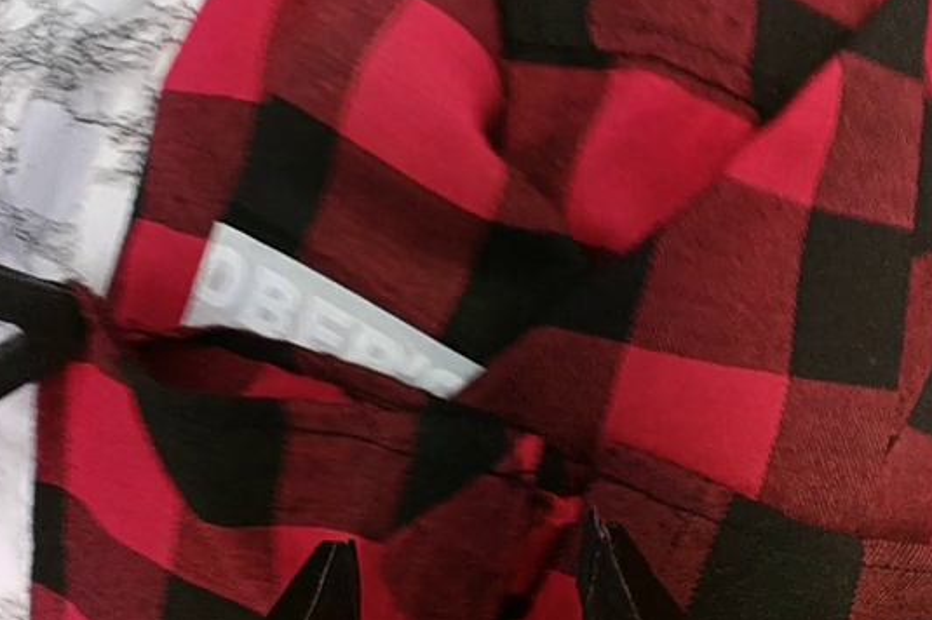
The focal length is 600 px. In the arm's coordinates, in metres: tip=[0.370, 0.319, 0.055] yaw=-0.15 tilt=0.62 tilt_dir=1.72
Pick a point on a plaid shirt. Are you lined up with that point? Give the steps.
Plaid shirt: pixel (654, 124)
Where the gripper would land if it went straight down: (476, 528)
Gap right in the picture ≈ 0.040 m
Gap up in the picture ≈ 0.085 m
Picture right, in the arm's axes = (cos(yaw), sin(yaw)) = (cos(-0.15), sin(-0.15)) = (0.989, -0.149)
Picture up, in the arm's axes = (-sin(yaw), cos(yaw)) = (0.149, 0.989)
Move = gap right · picture right + gap up · picture up = 0.040 · (0.989, -0.149) + 0.085 · (0.149, 0.989) = (0.052, 0.078) m
Target = tip + move = (0.370, 0.319) + (0.052, 0.078) = (0.422, 0.397) m
Distance to move = √(0.052² + 0.078²) = 0.094 m
Lined up (within 0.02 m)? 0.094 ≥ 0.02, so no
